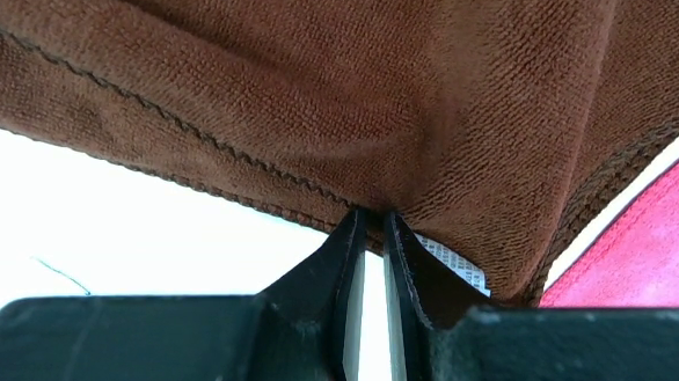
how far ahead along the gripper direction is the brown towel @ (467,57)
(Unit: cm)
Answer: Roughly 0.5cm.
How big is the gap between the gripper tips and the pink towel @ (667,254), in cm?
Answer: Roughly 11.6cm.
Need the left-right offset of the brown towel @ (467,57) wrt the fingertips. (Unit: cm)
Answer: Right 2.2cm.
